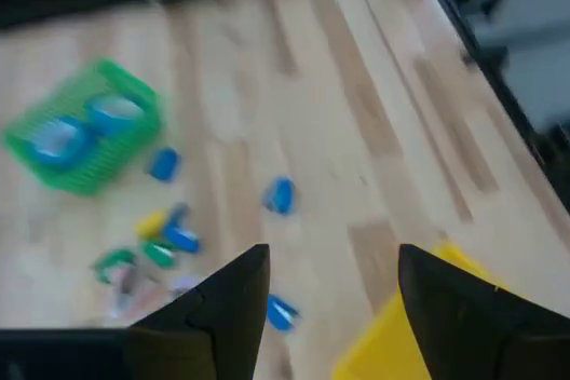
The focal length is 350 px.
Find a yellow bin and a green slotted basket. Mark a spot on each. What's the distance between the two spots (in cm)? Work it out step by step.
Yellow bin: at (382, 363), depth ≈ 30.8 cm
Green slotted basket: at (102, 79), depth ≈ 43.7 cm
Gap in the image plane ≈ 43.9 cm
Depth gap = 43.7 − 30.8 = 12.9 cm
Distance = √(gap in the image plane² + depth gap²) = √(43.9² + 12.9²) = 45.8 cm
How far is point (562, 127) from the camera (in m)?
0.356
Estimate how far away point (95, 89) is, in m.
0.438
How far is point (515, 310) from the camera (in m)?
0.065
